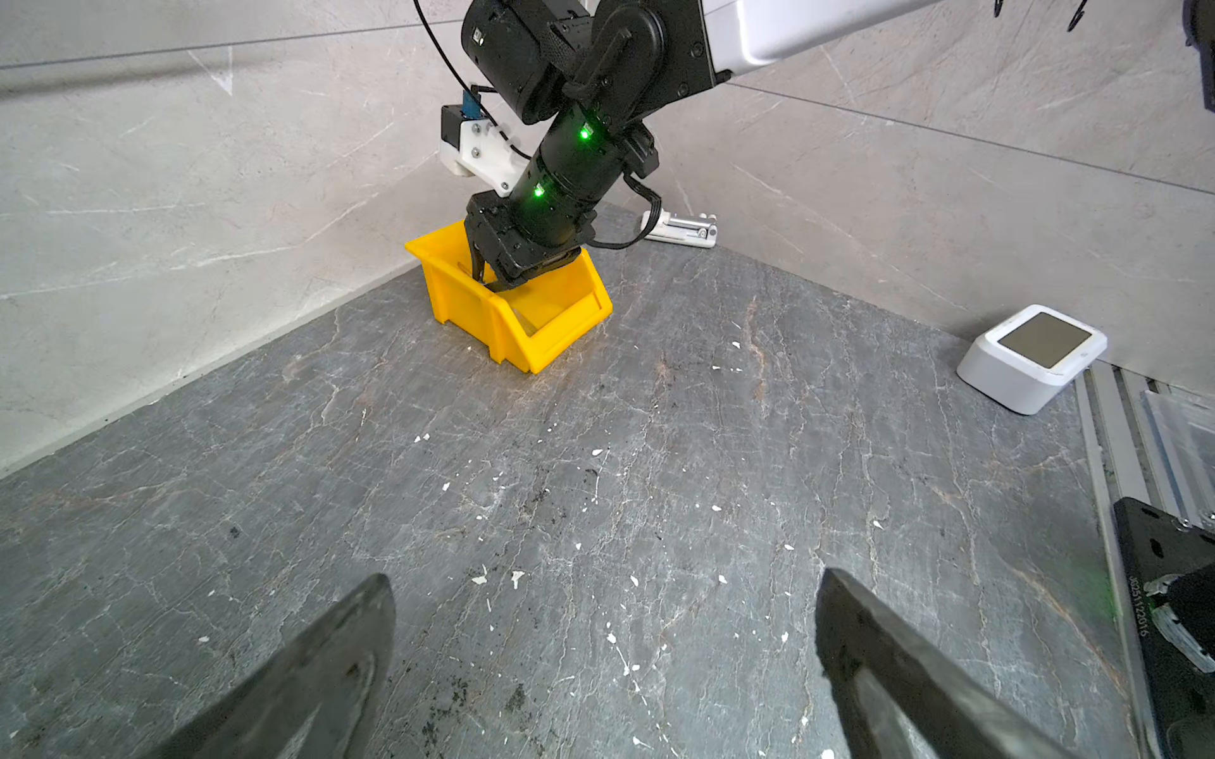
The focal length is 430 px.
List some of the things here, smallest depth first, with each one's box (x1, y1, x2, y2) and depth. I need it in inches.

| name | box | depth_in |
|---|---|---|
| white plastic device | [957, 305, 1107, 415] | 16.3 |
| white plastic device | [640, 210, 718, 248] | 24.9 |

